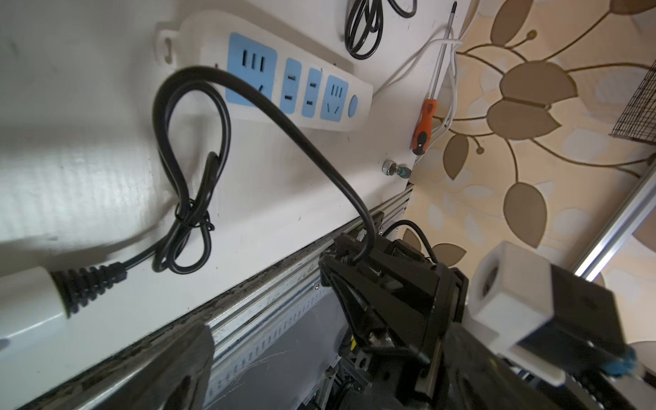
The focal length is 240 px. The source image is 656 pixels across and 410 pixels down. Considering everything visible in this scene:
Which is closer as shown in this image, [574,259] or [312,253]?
[312,253]

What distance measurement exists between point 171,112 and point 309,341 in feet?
1.604

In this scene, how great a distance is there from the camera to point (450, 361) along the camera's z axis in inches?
3.57

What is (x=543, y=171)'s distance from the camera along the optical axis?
0.540 meters

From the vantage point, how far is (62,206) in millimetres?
120

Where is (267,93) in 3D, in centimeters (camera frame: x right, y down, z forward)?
(-4.0, -6.9, 15.6)

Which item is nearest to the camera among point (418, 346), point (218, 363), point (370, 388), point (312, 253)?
point (418, 346)

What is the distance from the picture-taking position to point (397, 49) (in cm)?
32.4

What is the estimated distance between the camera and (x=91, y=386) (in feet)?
0.567

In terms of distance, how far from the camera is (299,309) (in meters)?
0.391

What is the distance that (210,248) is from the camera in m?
0.194

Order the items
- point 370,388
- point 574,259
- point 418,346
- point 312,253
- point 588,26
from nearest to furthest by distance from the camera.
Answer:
point 418,346, point 370,388, point 312,253, point 588,26, point 574,259

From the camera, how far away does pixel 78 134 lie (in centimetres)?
11.4

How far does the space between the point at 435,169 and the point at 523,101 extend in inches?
9.08

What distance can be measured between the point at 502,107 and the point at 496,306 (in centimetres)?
60.8

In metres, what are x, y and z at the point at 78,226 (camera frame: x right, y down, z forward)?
(-0.135, 0.011, 0.128)

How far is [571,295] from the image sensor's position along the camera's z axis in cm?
10.6

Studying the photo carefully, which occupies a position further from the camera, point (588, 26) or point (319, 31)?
point (588, 26)

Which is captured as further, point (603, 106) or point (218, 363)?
point (603, 106)

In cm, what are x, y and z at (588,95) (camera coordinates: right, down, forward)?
(52.2, -20.5, 47.3)

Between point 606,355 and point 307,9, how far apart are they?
0.258 m

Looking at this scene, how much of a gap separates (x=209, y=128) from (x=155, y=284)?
117 mm

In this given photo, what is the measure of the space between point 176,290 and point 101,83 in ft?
0.480
